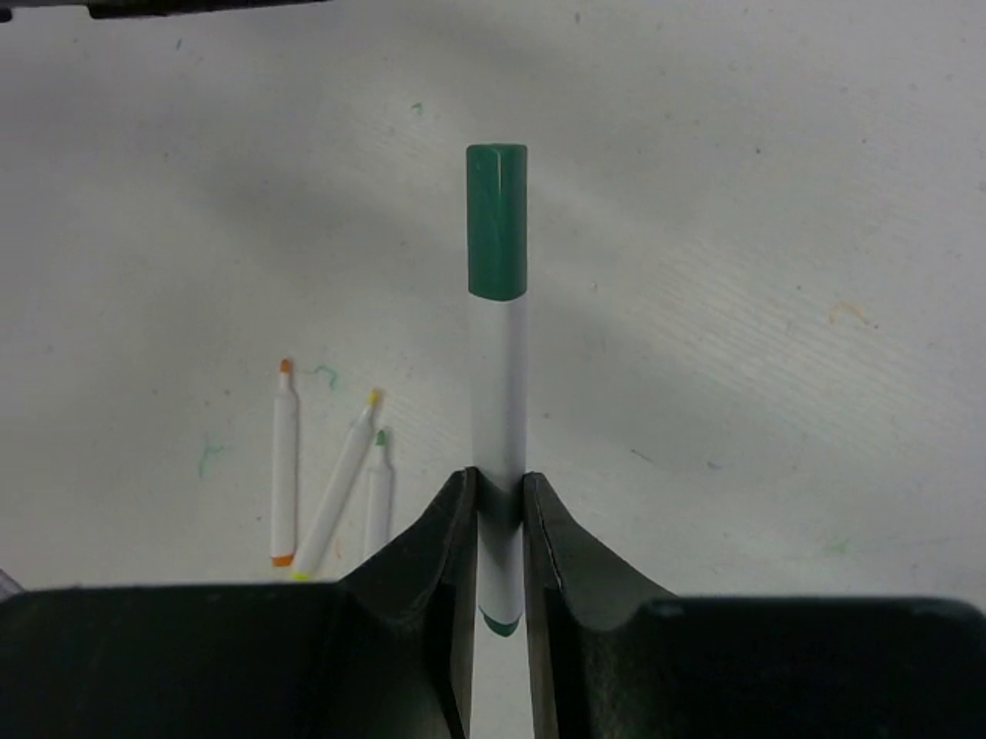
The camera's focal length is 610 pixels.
Query: how wide the green cap seen at x=495, y=165 is in m? Just the number.
Result: 0.012
Query: how long is the thing, the green cap seen at x=495, y=165
Answer in m. Just the number.
Result: 0.030
Query: Range to the green cap seen at x=495, y=165 in m? Just the number.
Result: 0.115
